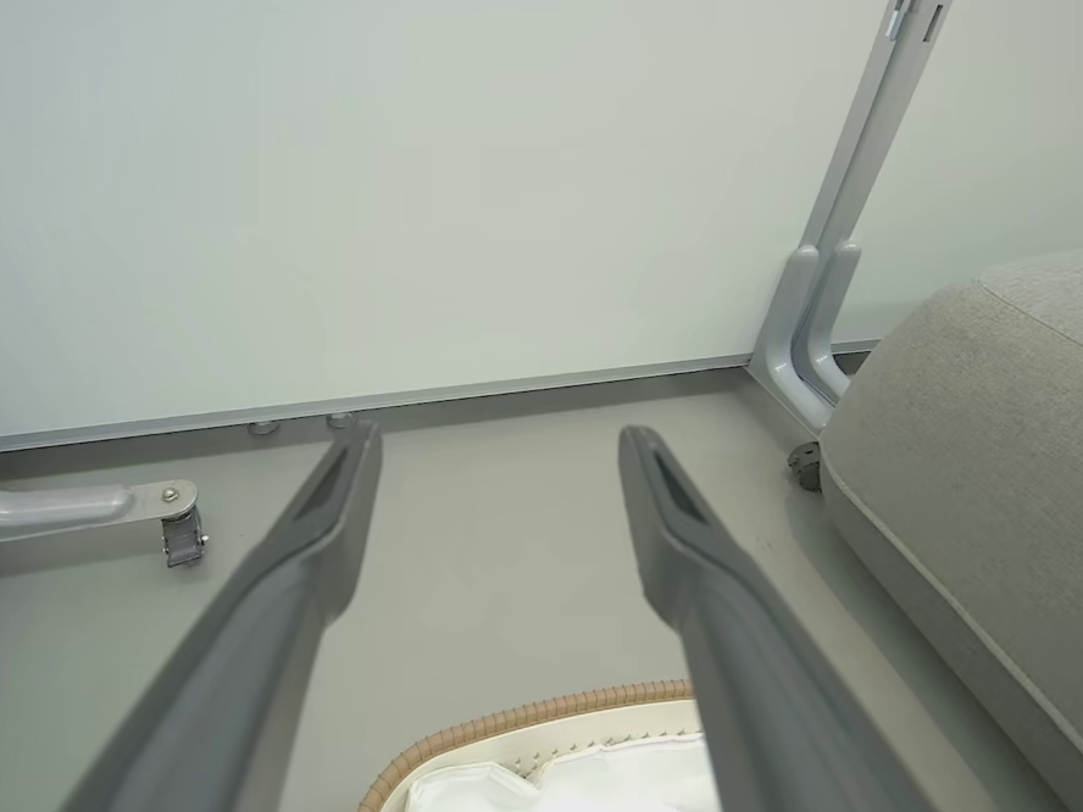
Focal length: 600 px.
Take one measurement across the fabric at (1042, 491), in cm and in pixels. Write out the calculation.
True size: about 40.9 cm
Edges: (1042, 259), (1042, 777)
Size in pixels = 777 - 259 = 518 px
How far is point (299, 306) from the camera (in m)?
0.608
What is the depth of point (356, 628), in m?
0.558
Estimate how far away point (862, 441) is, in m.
0.553
